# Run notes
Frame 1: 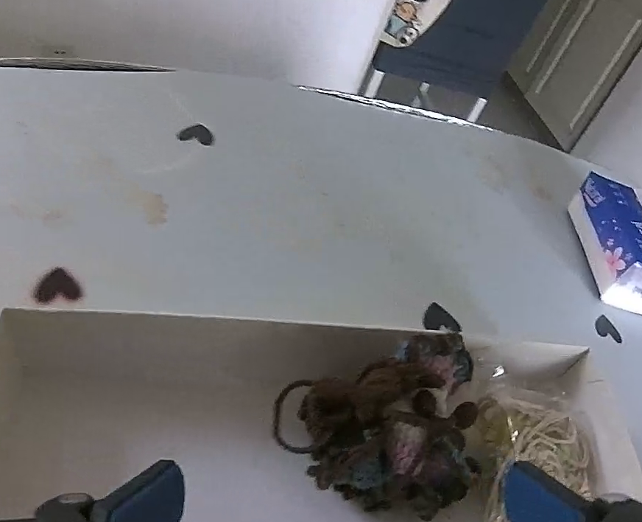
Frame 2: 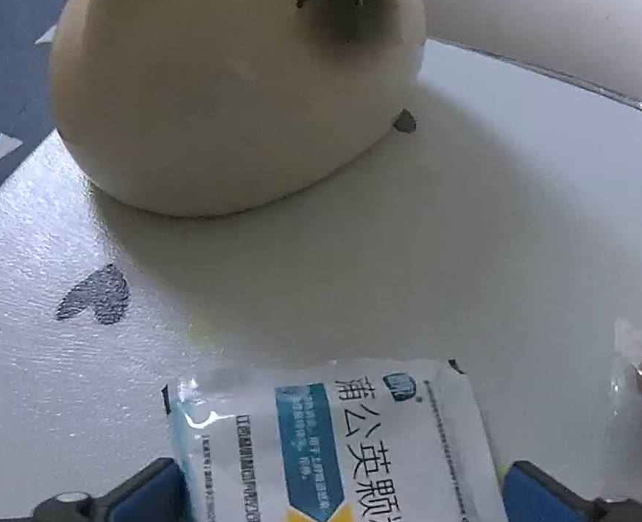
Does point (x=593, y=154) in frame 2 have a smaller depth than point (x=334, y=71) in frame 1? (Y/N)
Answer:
Y.
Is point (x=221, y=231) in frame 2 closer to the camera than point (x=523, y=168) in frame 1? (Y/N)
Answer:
Y.
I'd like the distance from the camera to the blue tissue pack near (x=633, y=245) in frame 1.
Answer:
Roughly 39.4 centimeters.
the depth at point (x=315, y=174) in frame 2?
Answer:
Roughly 23.0 centimeters.
